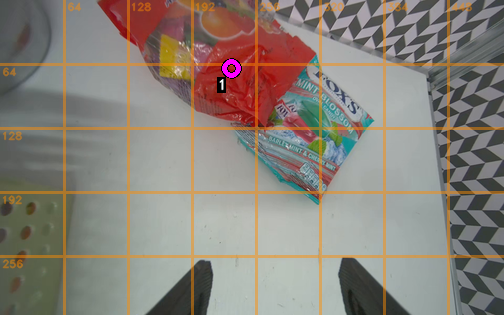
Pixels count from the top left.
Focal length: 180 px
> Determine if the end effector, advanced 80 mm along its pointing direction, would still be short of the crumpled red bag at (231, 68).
Yep
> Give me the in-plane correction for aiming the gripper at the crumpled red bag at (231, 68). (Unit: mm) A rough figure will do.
Roughly 31 mm to the left and 89 mm up.
